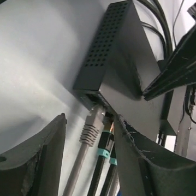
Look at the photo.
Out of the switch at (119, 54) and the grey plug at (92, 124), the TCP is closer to the grey plug.
